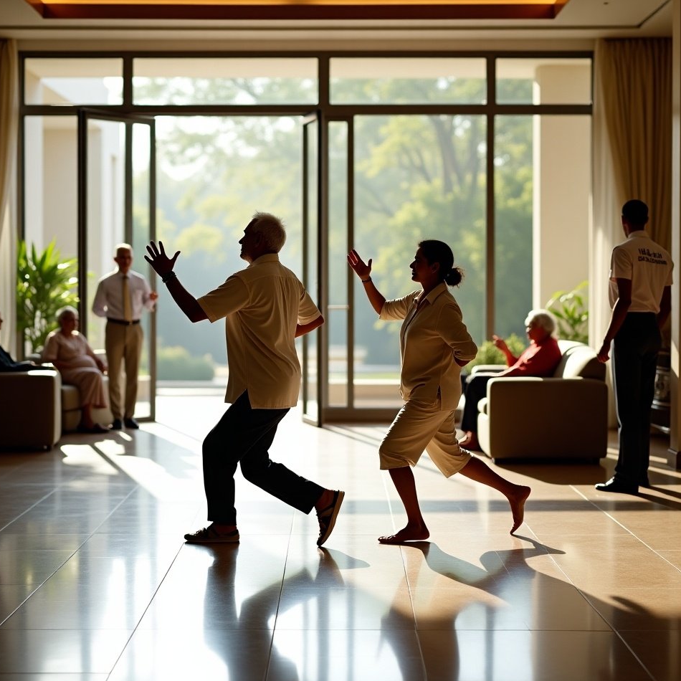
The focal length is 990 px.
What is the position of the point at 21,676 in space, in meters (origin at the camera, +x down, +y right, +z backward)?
(0.99, -0.94, -2.93)

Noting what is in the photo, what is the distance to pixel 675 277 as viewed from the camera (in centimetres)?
686

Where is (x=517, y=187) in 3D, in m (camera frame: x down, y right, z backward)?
(-2.21, 2.55, -14.29)

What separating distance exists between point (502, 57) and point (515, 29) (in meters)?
0.51

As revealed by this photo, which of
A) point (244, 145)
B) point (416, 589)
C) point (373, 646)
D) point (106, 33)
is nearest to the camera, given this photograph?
point (373, 646)

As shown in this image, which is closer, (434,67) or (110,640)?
(110,640)

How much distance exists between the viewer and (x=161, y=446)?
7612 mm

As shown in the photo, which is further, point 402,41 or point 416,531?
point 402,41

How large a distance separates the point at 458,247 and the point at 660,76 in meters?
6.07

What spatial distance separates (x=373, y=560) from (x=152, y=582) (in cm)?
95

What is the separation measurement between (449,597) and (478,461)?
1.07 metres

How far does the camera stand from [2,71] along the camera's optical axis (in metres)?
8.99

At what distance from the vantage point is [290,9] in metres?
8.34

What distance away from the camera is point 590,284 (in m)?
9.05

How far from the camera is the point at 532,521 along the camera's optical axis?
5.01 meters

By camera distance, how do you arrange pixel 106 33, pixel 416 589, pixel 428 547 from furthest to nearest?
1. pixel 106 33
2. pixel 428 547
3. pixel 416 589

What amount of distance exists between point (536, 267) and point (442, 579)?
7683mm

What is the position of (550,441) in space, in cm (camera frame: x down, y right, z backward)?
(69, 145, -682)

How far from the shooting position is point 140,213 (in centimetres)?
894

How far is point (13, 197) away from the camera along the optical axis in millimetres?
9243

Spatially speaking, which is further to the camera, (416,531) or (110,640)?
(416,531)

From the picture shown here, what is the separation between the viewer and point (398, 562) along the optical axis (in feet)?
13.9

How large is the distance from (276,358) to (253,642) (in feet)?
4.77
